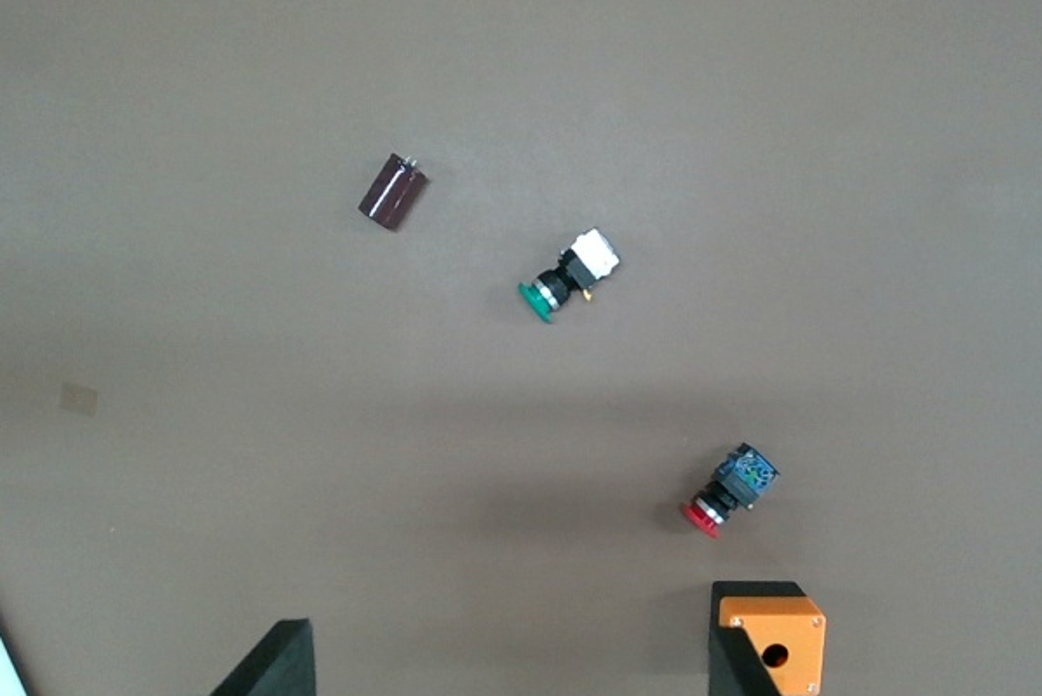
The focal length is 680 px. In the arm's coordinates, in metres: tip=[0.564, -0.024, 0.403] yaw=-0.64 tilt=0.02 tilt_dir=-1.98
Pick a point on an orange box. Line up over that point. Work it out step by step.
Orange box: pixel (778, 632)
Where the gripper would land: (542, 401)
Offset right in the picture ≈ 0.187 m
Offset up in the picture ≈ -0.182 m
Picture right, in the arm's axes = (cos(yaw), sin(yaw)) = (cos(-0.64), sin(-0.64)) = (0.802, -0.597)
Picture up, in the arm's axes = (-sin(yaw), cos(yaw)) = (0.597, 0.802)
Move = offset right × picture right + offset up × picture up = 0.187 × (0.802, -0.597) + (-0.182) × (0.597, 0.802) = (0.041, -0.258) m
New position = tip + move = (0.564, -0.024) + (0.041, -0.258) = (0.605, -0.282) m
Distance to move = √(0.041² + (-0.258)²) = 0.261 m
Lined up already (within 0.02 m)? 0.261 ≥ 0.02, so no
